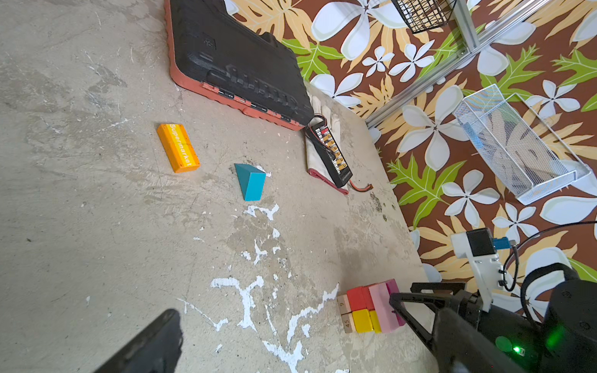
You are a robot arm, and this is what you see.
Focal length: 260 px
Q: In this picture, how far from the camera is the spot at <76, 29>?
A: The photo places the spot at <76, 29> at a depth of 31 centimetres.
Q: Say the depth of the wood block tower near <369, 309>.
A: The range from the camera to the wood block tower near <369, 309> is 39 centimetres.
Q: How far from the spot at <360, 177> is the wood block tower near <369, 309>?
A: The spot at <360, 177> lies at a distance from the wood block tower near <369, 309> of about 36 centimetres.
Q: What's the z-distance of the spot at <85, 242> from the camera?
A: The spot at <85, 242> has a depth from the camera of 23 centimetres.
